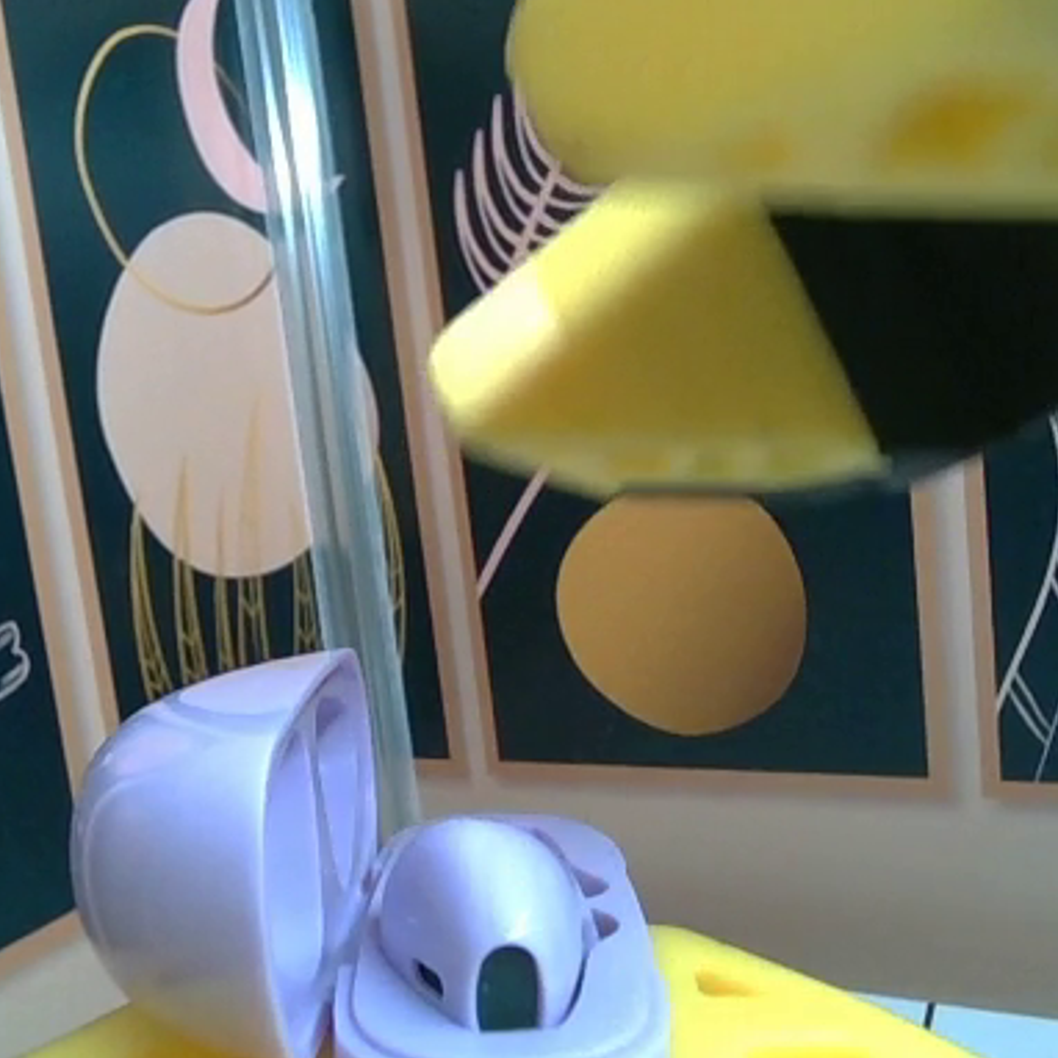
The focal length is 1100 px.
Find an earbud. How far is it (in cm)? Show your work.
Location: (483, 915)
Endpoints: (381, 907), (594, 943)
Size in the image = sqrt((594 - 381)^2 + (943 - 907)^2) = 216 px
Real size ≈ 1.3 cm
Depth = focal length * real size / size in the image = 1100 * 1.3 / 216 = 6.6 cm
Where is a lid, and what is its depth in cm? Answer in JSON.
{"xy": [225, 810], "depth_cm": 6.2}
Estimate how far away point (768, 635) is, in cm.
72.3
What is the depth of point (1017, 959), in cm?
67.9
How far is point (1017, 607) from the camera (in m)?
0.649
